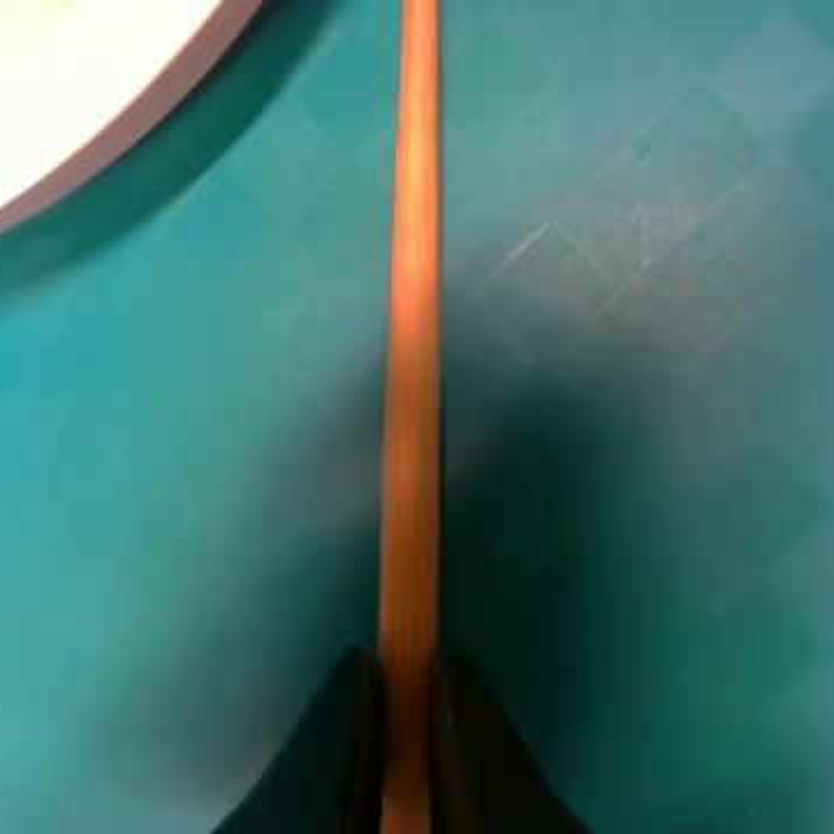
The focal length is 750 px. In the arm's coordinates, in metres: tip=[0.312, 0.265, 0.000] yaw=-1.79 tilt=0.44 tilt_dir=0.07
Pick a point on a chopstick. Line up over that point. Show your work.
Chopstick: at (408, 325)
Going straight down, the gripper lands at: (404, 683)
Offset right in the image ≈ 0.000 m
Offset up in the image ≈ 0.046 m
Image right, in the arm's axes = (cos(yaw), sin(yaw)) = (cos(-1.79), sin(-1.79)) = (-0.217, -0.976)
Image up, in the arm's axes = (-sin(yaw), cos(yaw)) = (0.976, -0.217)
Move = offset right × image right + offset up × image up = 0.000 × (-0.217, -0.976) + 0.046 × (0.976, -0.217) = (0.045, -0.010) m
New position = tip + move = (0.312, 0.265) + (0.045, -0.010) = (0.357, 0.255) m
Length of the move = √(0.045² + (-0.010)²) = 0.046 m
Lined up before the move (within 0.02 m)? 0.046 ≥ 0.02, so no
